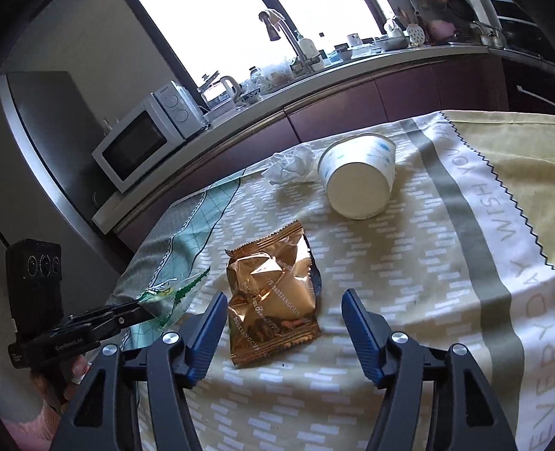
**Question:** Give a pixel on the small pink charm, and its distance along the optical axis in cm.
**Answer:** This photo doesn't show any small pink charm.

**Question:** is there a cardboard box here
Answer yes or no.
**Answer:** no

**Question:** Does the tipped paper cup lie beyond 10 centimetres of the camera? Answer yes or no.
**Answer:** yes

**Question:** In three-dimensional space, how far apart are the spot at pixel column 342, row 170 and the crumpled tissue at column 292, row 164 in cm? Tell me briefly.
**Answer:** Close to 10.6 centimetres.

